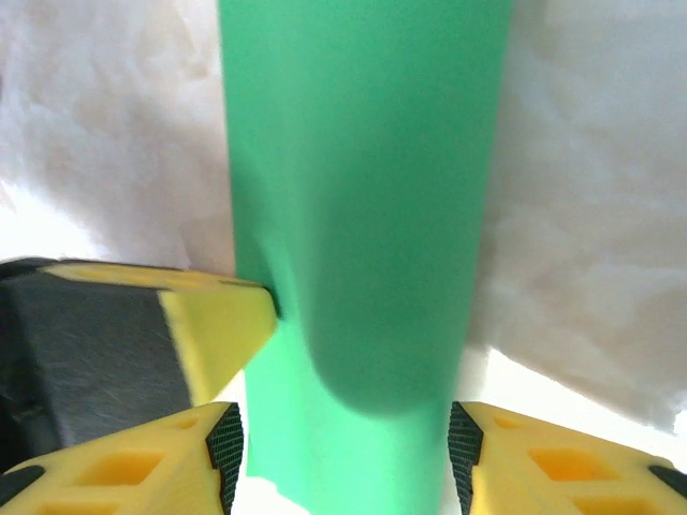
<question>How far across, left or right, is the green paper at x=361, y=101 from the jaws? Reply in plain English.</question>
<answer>It comes to 0.4 cm to the right.</answer>
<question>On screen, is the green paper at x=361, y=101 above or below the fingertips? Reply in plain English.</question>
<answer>The green paper at x=361, y=101 appears above the fingertips in the photo.</answer>
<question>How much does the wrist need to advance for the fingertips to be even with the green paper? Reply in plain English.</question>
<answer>Still 4.0 cm.</answer>
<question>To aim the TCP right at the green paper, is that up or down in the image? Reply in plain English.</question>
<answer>I'd say up.</answer>
